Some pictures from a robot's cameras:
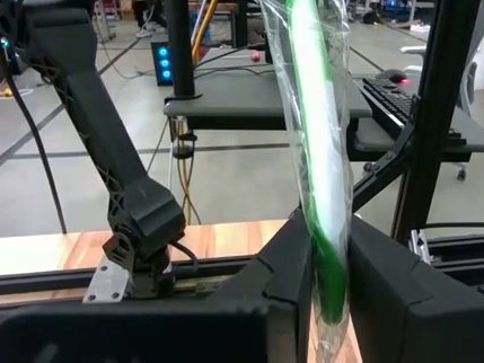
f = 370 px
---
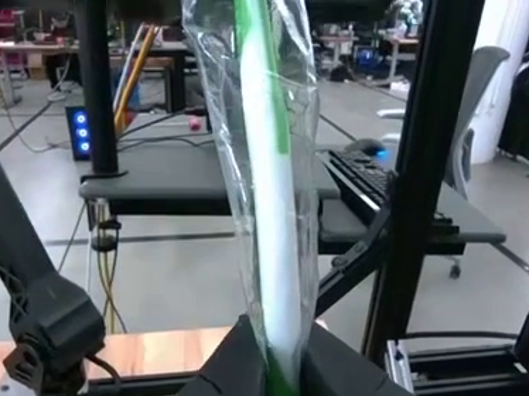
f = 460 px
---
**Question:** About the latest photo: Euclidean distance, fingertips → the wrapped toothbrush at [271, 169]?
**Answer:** about 42 mm

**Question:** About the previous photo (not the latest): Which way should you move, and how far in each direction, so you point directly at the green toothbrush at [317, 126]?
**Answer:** 4 mm left / 32 mm up

